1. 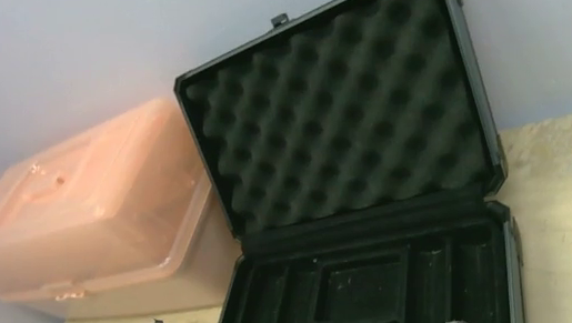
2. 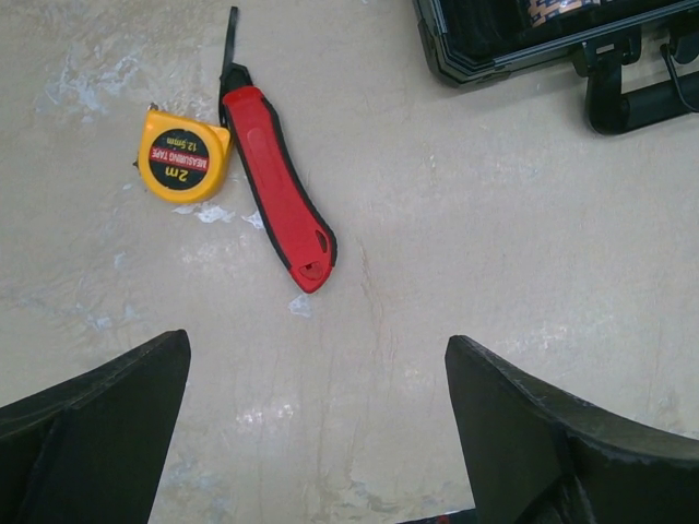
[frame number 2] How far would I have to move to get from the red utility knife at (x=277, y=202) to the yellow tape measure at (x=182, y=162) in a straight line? Close to 0.068 m.
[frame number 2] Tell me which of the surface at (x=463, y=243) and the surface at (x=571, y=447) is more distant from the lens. The surface at (x=463, y=243) lies farther out.
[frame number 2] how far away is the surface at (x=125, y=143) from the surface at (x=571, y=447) Straight line: 0.336 m.
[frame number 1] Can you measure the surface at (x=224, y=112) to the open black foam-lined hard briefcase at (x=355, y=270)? Estimated: 0.232 m.
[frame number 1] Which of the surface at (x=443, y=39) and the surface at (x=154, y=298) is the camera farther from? The more distant is the surface at (x=154, y=298).
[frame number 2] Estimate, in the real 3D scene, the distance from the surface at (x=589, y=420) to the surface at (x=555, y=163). It's about 0.290 m.
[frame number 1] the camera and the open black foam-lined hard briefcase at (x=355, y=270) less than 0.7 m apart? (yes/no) yes
